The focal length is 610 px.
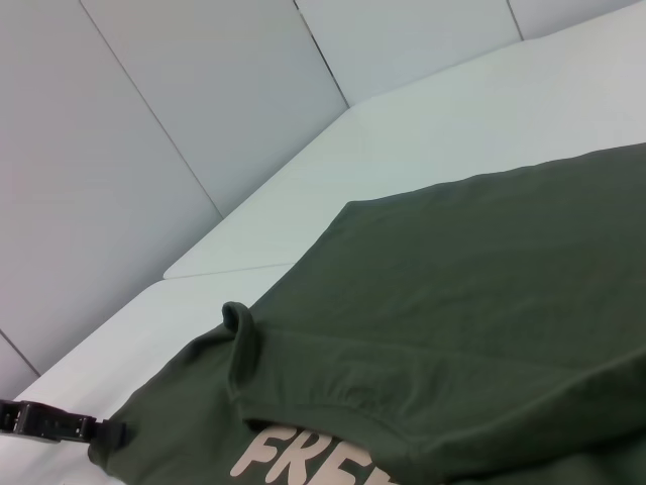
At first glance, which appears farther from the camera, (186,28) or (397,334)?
(186,28)

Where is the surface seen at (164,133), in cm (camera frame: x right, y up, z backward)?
(-28.1, 18.8, -104.8)

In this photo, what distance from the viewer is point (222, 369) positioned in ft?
1.825

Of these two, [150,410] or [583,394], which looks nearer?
[583,394]

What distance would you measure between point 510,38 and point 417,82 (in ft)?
0.671

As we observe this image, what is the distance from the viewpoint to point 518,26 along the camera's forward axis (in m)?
1.024

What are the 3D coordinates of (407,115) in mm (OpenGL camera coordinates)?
(131, 215, -1023)

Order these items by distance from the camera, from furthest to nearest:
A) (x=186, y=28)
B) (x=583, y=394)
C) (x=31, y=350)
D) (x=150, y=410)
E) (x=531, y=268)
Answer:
1. (x=186, y=28)
2. (x=31, y=350)
3. (x=150, y=410)
4. (x=531, y=268)
5. (x=583, y=394)

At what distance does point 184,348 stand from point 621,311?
42.1cm

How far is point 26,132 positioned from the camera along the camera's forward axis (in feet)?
2.936

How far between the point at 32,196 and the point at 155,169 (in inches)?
7.97

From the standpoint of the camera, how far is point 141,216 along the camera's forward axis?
3.313 ft

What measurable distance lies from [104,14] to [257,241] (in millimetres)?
462

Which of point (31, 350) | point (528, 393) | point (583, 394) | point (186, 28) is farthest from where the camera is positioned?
point (186, 28)

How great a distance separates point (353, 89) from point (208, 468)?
99.6cm

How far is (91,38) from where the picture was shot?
0.969 meters

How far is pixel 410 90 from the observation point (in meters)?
1.168

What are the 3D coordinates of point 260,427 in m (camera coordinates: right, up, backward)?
(-0.050, -0.134, -0.447)

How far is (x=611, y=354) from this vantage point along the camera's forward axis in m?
0.331

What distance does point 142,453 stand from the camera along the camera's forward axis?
19.87 inches

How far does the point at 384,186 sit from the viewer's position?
2.559 feet

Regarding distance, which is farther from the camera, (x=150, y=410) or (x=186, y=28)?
(x=186, y=28)

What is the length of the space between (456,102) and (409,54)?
0.287 metres
